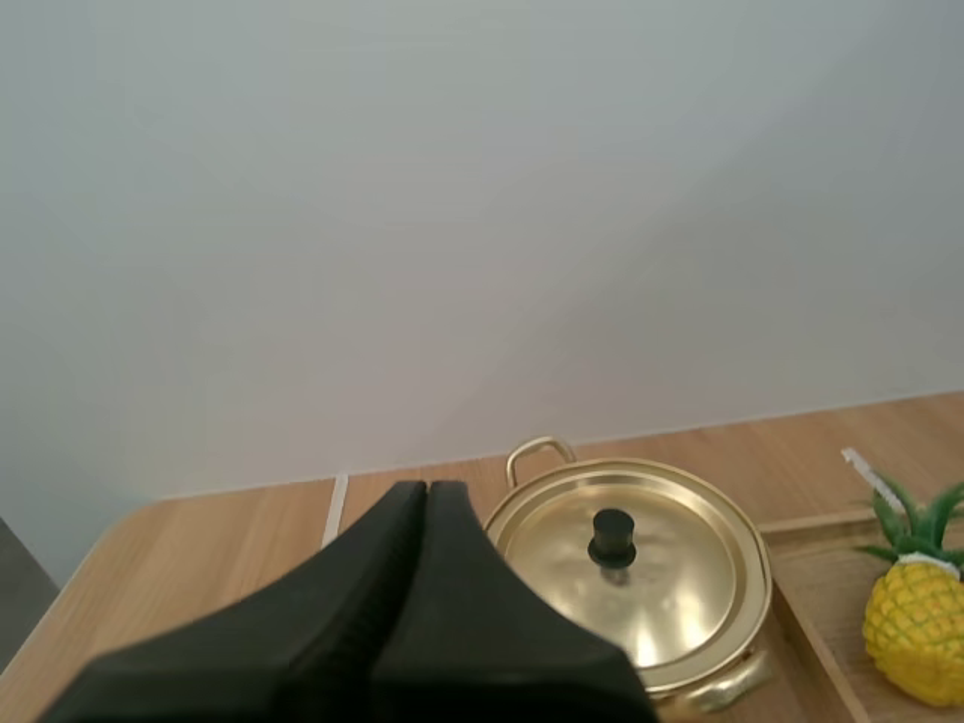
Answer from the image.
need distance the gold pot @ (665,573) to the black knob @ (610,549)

~3.1 centimetres

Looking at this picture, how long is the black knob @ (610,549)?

~3.0 centimetres

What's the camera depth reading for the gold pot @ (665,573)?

~31.1 centimetres

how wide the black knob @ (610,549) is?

~2.1 centimetres

